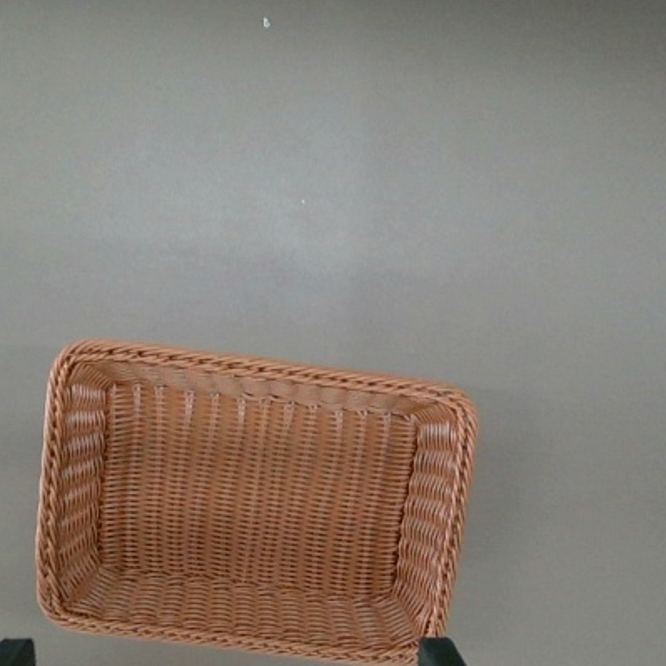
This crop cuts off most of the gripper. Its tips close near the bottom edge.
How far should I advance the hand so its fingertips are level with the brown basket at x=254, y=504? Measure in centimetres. 41.7
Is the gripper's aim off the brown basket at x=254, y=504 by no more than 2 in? No.
